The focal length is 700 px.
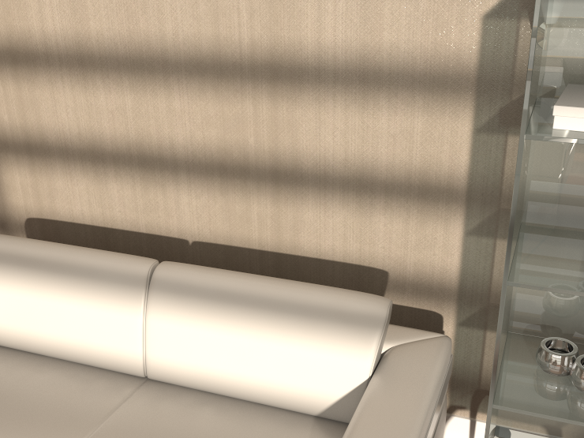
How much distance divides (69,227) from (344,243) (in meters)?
1.12

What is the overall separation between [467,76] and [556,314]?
0.70 m

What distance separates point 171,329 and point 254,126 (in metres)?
0.70

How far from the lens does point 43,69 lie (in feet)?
8.20

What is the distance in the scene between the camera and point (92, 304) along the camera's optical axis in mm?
2161

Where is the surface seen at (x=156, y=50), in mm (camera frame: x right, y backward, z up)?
(-439, -2306, 548)

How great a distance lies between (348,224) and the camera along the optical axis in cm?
228

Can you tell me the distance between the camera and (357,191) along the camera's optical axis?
7.28 feet

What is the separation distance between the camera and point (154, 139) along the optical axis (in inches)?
95.8

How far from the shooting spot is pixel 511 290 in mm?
1733

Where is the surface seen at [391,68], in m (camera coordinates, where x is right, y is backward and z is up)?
(0.29, -2.04, 0.44)

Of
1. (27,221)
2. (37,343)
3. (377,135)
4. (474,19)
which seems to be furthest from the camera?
(27,221)

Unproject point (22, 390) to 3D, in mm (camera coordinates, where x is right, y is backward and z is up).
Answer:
(-811, -2105, -516)

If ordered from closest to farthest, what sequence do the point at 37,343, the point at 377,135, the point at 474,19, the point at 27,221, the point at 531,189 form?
1. the point at 531,189
2. the point at 474,19
3. the point at 377,135
4. the point at 37,343
5. the point at 27,221

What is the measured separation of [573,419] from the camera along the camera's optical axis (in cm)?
154

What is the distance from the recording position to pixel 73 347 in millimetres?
2215

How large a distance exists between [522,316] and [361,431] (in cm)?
57

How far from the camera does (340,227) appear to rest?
2291 millimetres

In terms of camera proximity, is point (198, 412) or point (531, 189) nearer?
point (531, 189)

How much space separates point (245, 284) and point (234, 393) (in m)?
0.33

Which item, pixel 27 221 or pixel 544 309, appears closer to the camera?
pixel 544 309

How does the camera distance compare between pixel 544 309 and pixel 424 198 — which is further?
pixel 424 198

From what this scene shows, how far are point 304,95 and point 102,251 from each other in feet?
2.61
